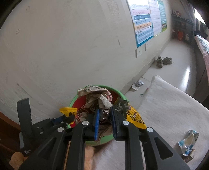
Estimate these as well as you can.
Estimate the distance from the camera to the yellow foil packet at x=135, y=116.
A. 4.4 inches
B. 6.7 inches
-> A
The crumpled silver wrapper at x=137, y=84 is how far from the camera?
A. 132.8 inches
B. 64.3 inches
C. 31.1 inches
D. 15.1 inches
-> C
I want to know how far the crumpled brown paper wrapper at x=94, y=95 is from the camera.
A. 4.8 inches
B. 7.3 inches
-> A
Between pixel x=170, y=72 and pixel x=48, y=59, what's closest to the camera?
A. pixel x=48, y=59
B. pixel x=170, y=72
-> A
i need the depth for pixel x=129, y=122
A. 17.2 inches
B. 5.3 inches
C. 9.6 inches
D. 3.0 inches
-> D
What is the distance between the camera and pixel x=154, y=96?
A. 6.7 inches
B. 9.9 inches
C. 3.1 inches
D. 4.5 inches
-> B
